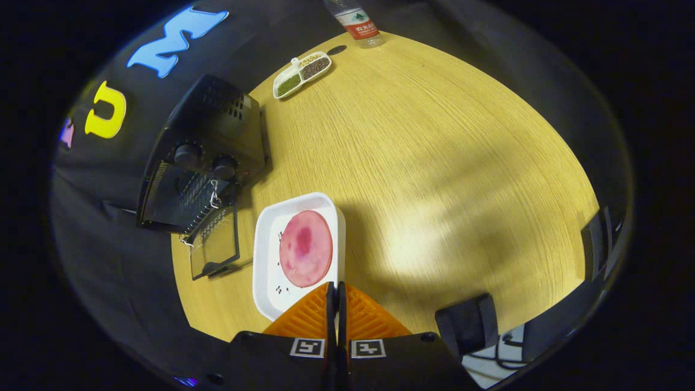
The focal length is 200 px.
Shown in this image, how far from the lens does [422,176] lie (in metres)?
0.197

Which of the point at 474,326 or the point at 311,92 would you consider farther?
the point at 311,92

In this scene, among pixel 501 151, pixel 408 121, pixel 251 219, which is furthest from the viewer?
pixel 251 219

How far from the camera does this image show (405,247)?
0.587ft

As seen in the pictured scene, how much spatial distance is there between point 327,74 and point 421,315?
1.672ft

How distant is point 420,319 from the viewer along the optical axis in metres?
0.141

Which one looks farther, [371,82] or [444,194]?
[371,82]

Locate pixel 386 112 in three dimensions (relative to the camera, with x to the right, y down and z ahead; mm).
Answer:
(55, -135, 249)

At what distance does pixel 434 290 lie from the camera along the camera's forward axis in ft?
0.488

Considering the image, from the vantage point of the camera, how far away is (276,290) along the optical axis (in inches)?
7.19

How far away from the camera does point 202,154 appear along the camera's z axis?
20.9cm

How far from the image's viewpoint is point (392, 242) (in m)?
0.186

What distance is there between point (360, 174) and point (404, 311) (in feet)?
0.596

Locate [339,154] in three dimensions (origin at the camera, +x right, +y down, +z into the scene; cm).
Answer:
(-1.1, -6.3, 25.9)

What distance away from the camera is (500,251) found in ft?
0.434

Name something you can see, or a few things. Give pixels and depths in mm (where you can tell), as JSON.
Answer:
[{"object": "flat round pink slice", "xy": [305, 248]}, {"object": "white square plastic tray", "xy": [265, 268], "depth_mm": 200}]

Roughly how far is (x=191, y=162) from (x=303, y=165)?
167 millimetres

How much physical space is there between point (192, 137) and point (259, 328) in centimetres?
33.7
